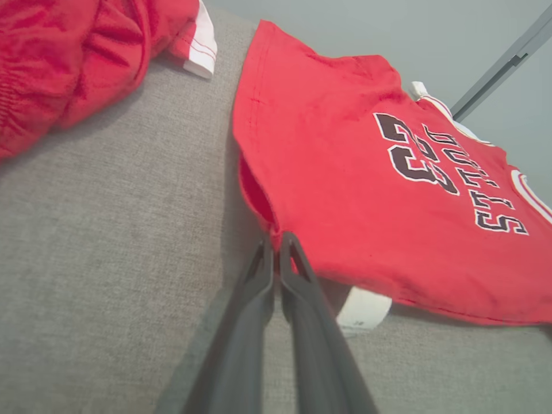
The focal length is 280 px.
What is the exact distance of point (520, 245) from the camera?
22.3cm

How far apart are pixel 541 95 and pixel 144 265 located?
103.9cm

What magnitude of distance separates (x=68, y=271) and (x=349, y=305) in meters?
0.113

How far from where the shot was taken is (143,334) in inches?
4.23

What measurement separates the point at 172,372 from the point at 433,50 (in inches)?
31.39

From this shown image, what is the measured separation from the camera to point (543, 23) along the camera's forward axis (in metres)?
0.590

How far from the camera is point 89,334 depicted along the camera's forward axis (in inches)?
3.96

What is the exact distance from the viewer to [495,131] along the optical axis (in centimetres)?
82.6

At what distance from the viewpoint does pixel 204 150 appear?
16.2 centimetres

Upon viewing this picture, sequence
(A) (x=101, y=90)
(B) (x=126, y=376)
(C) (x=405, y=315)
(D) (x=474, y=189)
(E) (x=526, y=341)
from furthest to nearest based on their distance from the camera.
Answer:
1. (D) (x=474, y=189)
2. (E) (x=526, y=341)
3. (C) (x=405, y=315)
4. (A) (x=101, y=90)
5. (B) (x=126, y=376)

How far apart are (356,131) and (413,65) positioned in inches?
23.07

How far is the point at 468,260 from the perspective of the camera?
7.35 inches

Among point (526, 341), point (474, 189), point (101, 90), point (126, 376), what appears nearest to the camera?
point (126, 376)

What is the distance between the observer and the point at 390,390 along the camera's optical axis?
139 mm

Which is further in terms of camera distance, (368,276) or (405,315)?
(405,315)

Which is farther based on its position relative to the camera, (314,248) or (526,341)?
(526,341)

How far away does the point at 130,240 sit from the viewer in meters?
0.121

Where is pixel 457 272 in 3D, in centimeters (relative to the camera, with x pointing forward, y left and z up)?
(17.1, -11.0, -4.0)

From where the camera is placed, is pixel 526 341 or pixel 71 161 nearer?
pixel 71 161

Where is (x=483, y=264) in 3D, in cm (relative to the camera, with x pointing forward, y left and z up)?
(19.0, -14.1, -4.0)

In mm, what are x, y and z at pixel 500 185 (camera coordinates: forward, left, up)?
(297, -241, 23)

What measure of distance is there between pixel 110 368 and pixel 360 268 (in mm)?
108

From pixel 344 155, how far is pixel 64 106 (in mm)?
163
